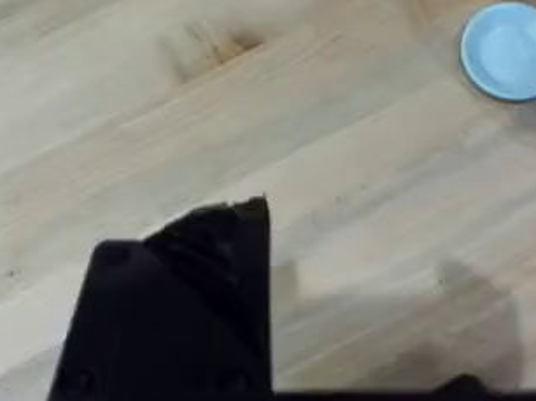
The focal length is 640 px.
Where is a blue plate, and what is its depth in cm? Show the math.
Pixel: (512, 44)
Endpoints: (514, 4), (514, 100)
Span in pixels = 100 - 4 = 96 px
True span ~ 7.8 cm
Depth = focal length * true span / span in pixels = 640 * 7.8 / 96 = 52.0 cm
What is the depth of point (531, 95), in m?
0.477
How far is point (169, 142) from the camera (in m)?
0.493
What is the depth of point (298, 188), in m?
0.481
